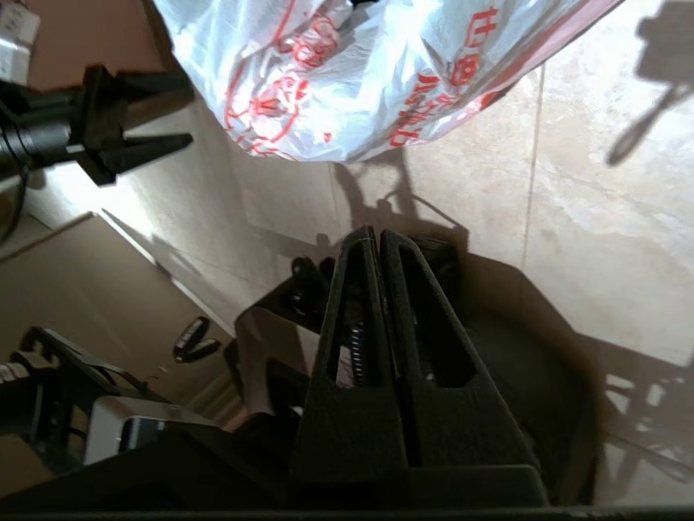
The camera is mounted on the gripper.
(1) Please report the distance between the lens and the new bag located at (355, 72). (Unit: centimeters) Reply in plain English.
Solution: Along the camera's viewing axis, the new bag located at (355, 72) is 27.7 centimeters out.
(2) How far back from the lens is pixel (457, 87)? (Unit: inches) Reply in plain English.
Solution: The depth of pixel (457, 87) is 10.7 inches.
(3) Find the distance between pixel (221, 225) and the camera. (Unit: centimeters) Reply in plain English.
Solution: Pixel (221, 225) appears at a camera distance of 101.9 centimeters.
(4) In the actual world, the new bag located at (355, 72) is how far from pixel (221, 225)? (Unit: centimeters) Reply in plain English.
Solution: As the crow flies, the new bag located at (355, 72) to pixel (221, 225) is 79.5 centimeters.
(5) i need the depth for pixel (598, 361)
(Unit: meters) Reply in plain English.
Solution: Measured from the camera, pixel (598, 361) is 0.610 meters away.
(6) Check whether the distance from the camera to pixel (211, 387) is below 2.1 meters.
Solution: yes
